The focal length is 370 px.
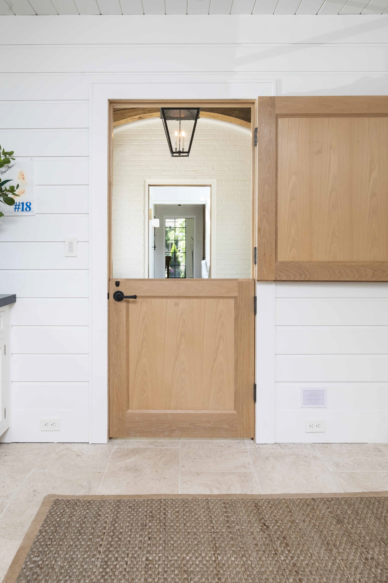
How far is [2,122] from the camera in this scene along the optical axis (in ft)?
7.56

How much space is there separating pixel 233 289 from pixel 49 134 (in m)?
1.50

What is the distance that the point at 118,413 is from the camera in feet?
7.93

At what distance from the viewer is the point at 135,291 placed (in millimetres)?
2391

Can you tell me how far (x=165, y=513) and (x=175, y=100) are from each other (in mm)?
2285

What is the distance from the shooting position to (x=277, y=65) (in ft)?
7.56

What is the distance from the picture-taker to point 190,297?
2404mm

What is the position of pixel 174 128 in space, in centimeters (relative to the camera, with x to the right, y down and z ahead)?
(-13, -103, 236)

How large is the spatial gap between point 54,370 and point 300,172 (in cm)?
197

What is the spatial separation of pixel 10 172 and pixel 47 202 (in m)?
0.29

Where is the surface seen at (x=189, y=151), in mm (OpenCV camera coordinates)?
(-31, -882, 2350)

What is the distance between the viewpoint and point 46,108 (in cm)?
231

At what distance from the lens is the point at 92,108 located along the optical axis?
230cm

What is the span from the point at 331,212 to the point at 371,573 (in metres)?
1.78

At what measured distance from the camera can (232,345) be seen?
2.42 metres

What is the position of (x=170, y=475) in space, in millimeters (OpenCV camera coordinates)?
(-128, 993, 2012)

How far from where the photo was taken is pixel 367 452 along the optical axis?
89.9 inches

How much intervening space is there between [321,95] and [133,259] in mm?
1536
